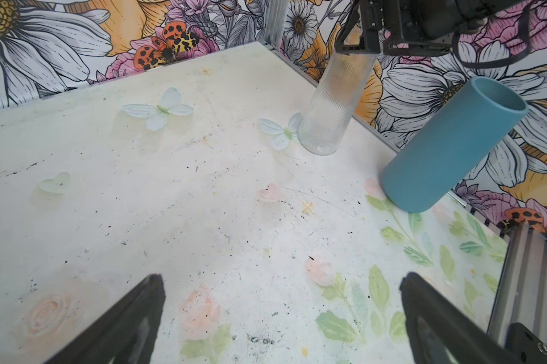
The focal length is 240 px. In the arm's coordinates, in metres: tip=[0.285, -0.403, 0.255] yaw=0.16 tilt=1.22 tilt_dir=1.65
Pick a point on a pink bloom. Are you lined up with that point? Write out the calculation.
Pink bloom: pixel (319, 271)
Going straight down, the gripper lands at: (234, 356)
Offset right in the image ~ 0.106 m
Offset up in the image ~ 0.087 m
Image right, in the arm's axes = (cos(yaw), sin(yaw)) = (cos(0.16), sin(0.16)) = (0.987, 0.159)
Image up, in the arm's axes = (-sin(yaw), cos(yaw)) = (-0.159, 0.987)
Move = offset right * image right + offset up * image up = 0.106 * (0.987, 0.159) + 0.087 * (-0.159, 0.987) = (0.091, 0.103) m
Goal = tip + move = (0.285, -0.403) + (0.091, 0.103) = (0.376, -0.300) m
Distance to move = sqrt(0.091**2 + 0.103**2) = 0.137 m
Lined up (within 0.02 m)? 0.137 >= 0.02, so no
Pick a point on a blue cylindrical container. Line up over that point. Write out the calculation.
Blue cylindrical container: pixel (477, 118)
Going straight down, the gripper lands at: (234, 356)
Offset right in the image ~ 0.263 m
Offset up in the image ~ 0.208 m
Image right, in the arm's axes = (cos(yaw), sin(yaw)) = (cos(0.16), sin(0.16)) = (0.987, 0.159)
Image up, in the arm's axes = (-sin(yaw), cos(yaw)) = (-0.159, 0.987)
Move = offset right * image right + offset up * image up = 0.263 * (0.987, 0.159) + 0.208 * (-0.159, 0.987) = (0.227, 0.247) m
Goal = tip + move = (0.285, -0.403) + (0.227, 0.247) = (0.512, -0.156) m
Distance to move = sqrt(0.227**2 + 0.247**2) = 0.335 m
Lined up to begin with (within 0.02 m)? 0.335 >= 0.02, so no
